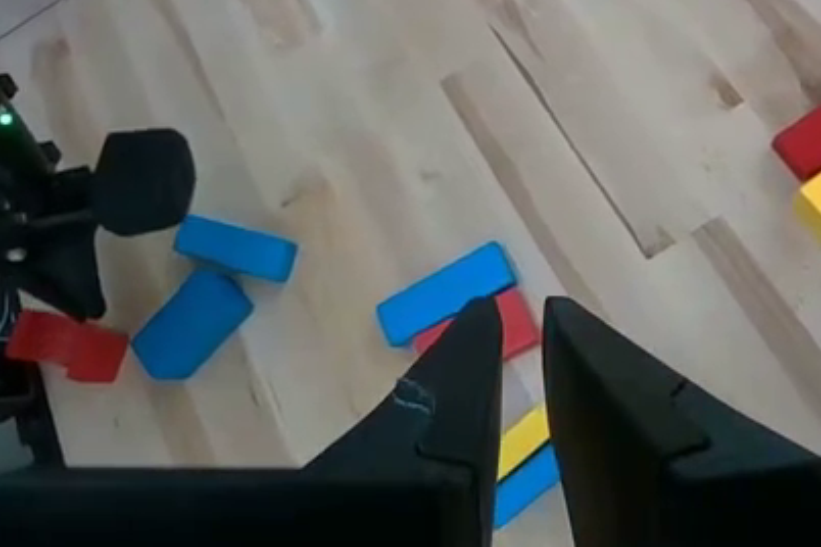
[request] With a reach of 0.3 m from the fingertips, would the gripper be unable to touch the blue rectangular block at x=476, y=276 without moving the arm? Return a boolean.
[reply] False
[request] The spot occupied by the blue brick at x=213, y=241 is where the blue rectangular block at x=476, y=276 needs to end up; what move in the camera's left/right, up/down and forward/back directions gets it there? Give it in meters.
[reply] left: 0.158; up: 0.016; forward: 0.051
